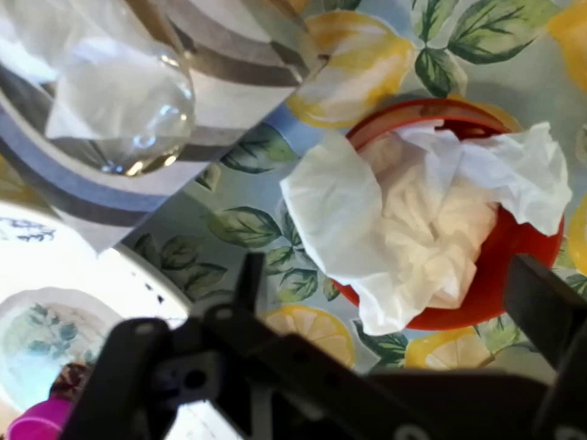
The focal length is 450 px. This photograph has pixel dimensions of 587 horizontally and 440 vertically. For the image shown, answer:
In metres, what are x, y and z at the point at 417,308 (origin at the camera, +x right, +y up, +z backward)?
(0.064, -0.046, -0.232)

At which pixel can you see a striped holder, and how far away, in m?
[240,91], 0.154 m

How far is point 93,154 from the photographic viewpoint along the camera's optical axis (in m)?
0.172

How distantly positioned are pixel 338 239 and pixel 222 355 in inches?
4.46

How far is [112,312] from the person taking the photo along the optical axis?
13.87 inches

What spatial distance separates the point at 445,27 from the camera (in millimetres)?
253

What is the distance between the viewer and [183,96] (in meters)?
0.158

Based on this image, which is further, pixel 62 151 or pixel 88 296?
pixel 88 296

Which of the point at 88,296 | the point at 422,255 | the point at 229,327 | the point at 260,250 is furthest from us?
the point at 88,296

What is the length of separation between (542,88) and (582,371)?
0.219 metres

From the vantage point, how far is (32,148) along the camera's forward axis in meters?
0.175

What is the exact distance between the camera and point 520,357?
311 millimetres

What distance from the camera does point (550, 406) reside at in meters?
0.075

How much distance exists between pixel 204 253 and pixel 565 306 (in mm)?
252

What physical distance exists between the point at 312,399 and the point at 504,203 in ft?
0.596

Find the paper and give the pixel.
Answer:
[430,227]

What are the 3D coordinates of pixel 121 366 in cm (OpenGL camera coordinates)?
(-3.7, -3.1, -9.6)

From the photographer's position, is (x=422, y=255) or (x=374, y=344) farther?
(x=374, y=344)

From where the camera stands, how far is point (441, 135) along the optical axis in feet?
0.713

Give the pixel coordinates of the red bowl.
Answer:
[499,269]
